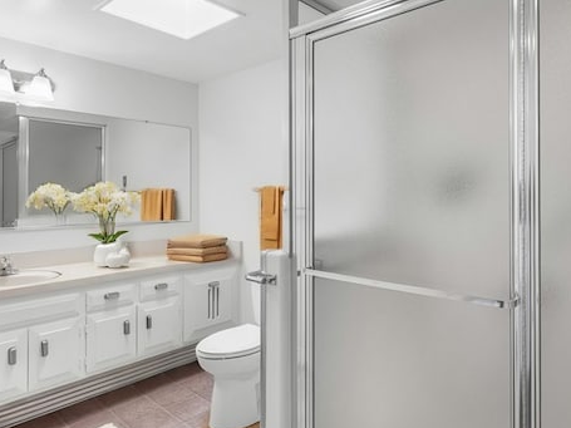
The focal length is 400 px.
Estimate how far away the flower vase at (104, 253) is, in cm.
278.1
